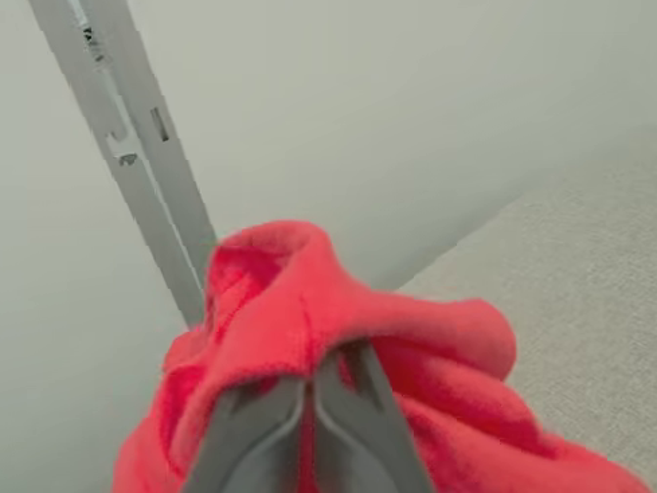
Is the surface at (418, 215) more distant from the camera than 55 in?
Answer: No.
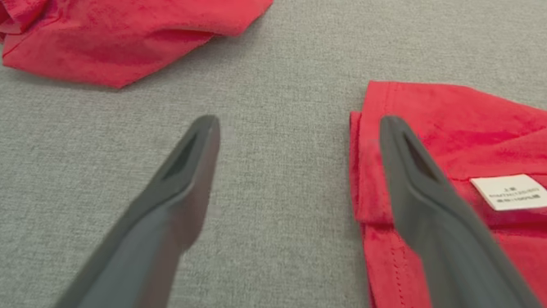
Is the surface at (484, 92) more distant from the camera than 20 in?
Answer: No.
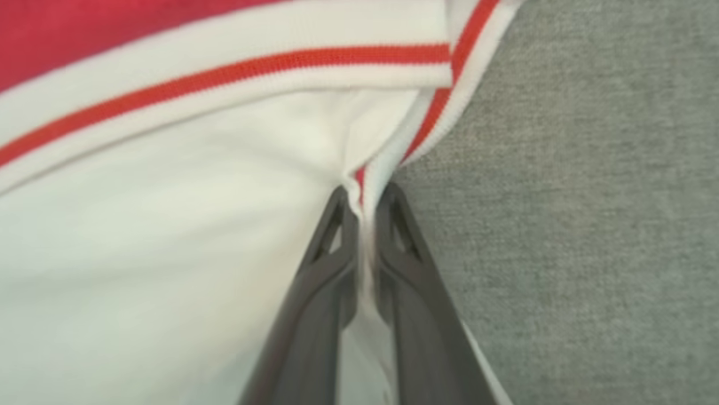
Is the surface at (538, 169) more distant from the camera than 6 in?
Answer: No.
